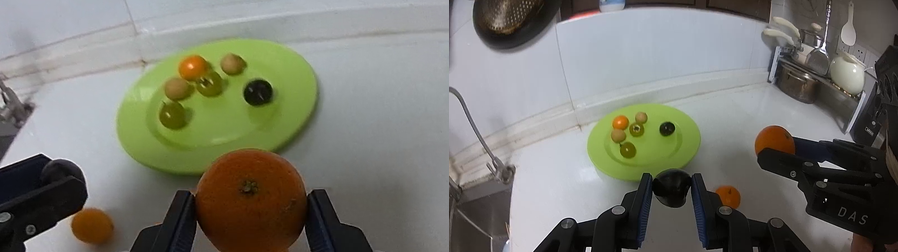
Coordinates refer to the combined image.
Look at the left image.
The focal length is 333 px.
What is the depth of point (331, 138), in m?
0.304
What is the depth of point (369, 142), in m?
0.291
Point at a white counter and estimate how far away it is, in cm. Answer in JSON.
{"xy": [435, 170], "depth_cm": 25.1}
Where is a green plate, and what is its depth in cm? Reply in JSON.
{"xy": [289, 116], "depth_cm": 31.2}
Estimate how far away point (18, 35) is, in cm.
45.9
